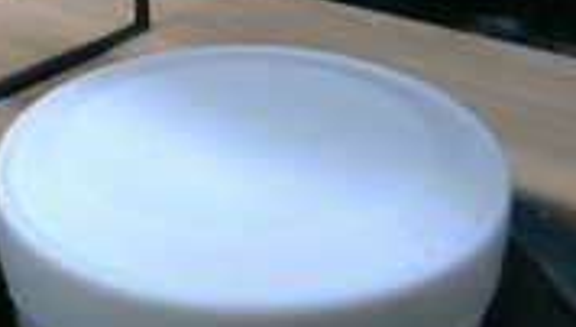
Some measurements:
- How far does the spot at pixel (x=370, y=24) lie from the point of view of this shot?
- 15.3 inches
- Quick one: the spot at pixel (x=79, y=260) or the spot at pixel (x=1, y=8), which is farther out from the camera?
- the spot at pixel (x=1, y=8)
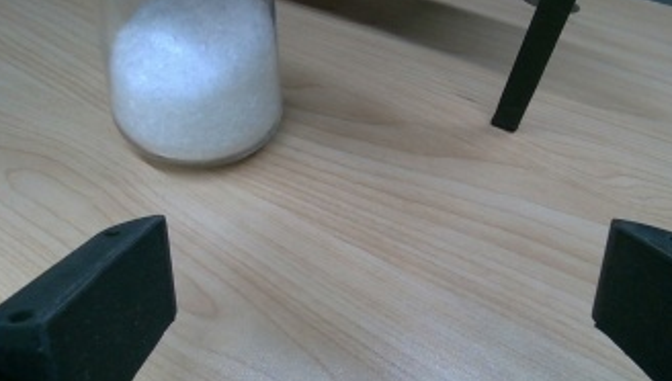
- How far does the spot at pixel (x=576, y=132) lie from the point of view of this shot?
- 7.5 inches
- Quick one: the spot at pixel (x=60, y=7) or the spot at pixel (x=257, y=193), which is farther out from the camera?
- the spot at pixel (x=60, y=7)
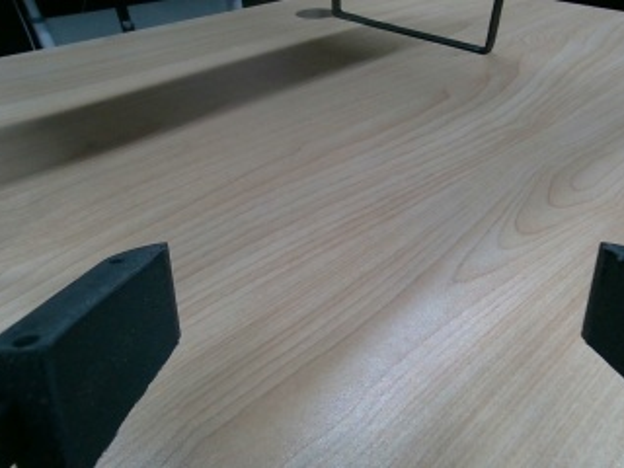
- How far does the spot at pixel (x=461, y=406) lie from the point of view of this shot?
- 5.0 inches
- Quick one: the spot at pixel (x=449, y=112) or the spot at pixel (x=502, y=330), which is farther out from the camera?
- the spot at pixel (x=449, y=112)
